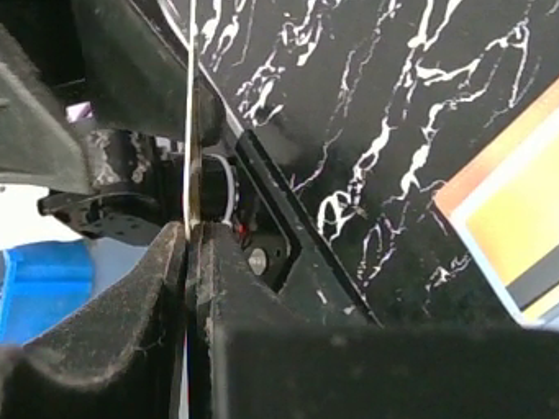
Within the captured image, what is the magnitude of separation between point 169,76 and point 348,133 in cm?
22.8

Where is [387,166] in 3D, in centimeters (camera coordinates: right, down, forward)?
(6.2, -2.6, 37.7)

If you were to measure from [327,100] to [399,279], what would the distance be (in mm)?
131

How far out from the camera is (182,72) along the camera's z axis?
7.55 inches

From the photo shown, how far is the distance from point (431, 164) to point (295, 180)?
12.7cm

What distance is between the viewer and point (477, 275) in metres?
0.32

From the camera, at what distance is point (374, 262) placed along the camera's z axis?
1.258 ft

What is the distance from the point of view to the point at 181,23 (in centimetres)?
64.5

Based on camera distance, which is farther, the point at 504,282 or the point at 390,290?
the point at 390,290

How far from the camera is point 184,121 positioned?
0.641ft

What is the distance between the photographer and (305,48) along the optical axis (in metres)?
0.45

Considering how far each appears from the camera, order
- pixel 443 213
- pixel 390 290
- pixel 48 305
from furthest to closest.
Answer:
pixel 48 305
pixel 390 290
pixel 443 213

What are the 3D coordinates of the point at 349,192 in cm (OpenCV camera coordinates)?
(4.3, -1.1, 40.5)

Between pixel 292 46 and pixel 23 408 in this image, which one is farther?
pixel 292 46

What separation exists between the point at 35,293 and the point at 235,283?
74.8 cm

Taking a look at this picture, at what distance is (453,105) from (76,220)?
0.842ft

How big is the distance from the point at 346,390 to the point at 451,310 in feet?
1.03

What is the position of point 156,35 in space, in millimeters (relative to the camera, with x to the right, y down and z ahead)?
(-38, -54, 195)

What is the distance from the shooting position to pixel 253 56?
513mm

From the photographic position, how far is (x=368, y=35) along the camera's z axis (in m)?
0.40

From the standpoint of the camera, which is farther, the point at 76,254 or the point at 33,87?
the point at 76,254

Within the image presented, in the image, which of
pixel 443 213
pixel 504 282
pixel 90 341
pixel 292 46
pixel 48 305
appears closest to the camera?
pixel 90 341

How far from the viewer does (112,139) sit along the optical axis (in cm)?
43.2
